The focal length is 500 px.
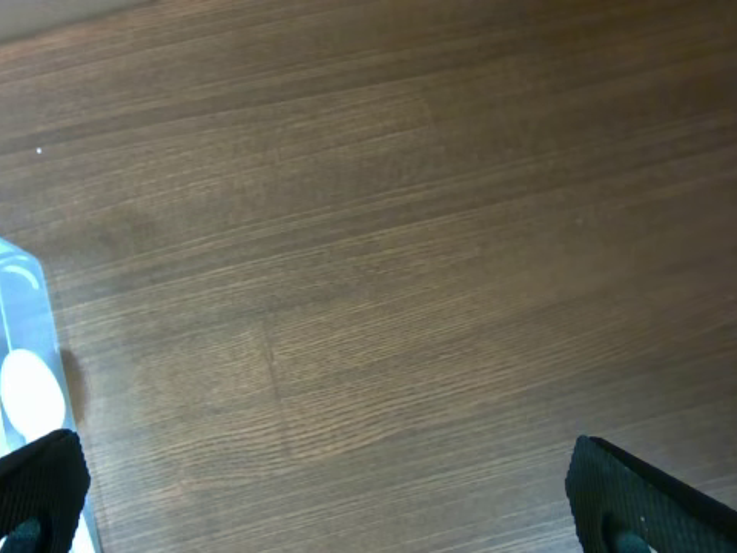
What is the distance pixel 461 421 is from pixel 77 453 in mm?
285

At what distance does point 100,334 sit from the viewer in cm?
33.4

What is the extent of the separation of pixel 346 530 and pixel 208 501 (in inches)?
3.60

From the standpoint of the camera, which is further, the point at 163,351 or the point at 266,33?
the point at 266,33

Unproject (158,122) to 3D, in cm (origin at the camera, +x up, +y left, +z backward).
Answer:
(12.1, 16.3, -37.4)

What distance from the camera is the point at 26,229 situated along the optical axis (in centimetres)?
34.7

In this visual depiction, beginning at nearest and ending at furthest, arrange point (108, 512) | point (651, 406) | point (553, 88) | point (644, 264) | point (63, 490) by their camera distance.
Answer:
point (63, 490)
point (108, 512)
point (651, 406)
point (644, 264)
point (553, 88)

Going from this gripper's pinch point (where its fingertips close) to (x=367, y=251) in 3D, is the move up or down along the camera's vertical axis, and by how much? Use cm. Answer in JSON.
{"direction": "up", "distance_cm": 5.3}

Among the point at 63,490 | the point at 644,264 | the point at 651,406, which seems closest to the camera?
the point at 63,490

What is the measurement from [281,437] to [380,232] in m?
0.16

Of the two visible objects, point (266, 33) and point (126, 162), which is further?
point (266, 33)

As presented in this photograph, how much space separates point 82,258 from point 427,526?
0.30 metres

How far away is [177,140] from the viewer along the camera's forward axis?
1.220ft

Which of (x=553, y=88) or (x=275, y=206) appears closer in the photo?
(x=275, y=206)

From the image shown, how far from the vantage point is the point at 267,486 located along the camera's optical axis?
321 millimetres

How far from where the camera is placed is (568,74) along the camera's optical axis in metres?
0.41

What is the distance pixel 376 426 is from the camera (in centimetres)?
33.5

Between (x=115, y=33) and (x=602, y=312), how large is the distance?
1.430 feet

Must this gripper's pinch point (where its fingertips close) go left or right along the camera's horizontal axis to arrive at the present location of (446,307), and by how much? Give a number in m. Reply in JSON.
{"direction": "right", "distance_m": 0.062}

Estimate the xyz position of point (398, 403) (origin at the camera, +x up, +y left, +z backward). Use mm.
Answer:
(-86, -20, -340)

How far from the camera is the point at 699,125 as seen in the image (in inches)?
16.04

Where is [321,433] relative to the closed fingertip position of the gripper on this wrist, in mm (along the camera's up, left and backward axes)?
(-71, 23, -237)

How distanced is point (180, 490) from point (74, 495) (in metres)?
0.26

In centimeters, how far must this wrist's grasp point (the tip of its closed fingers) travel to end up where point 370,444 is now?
25.0

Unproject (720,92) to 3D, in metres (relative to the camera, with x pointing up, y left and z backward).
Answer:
(0.146, -0.278, -0.416)

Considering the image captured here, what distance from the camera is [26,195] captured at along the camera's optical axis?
13.88 inches

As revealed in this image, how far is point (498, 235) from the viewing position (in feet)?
1.23
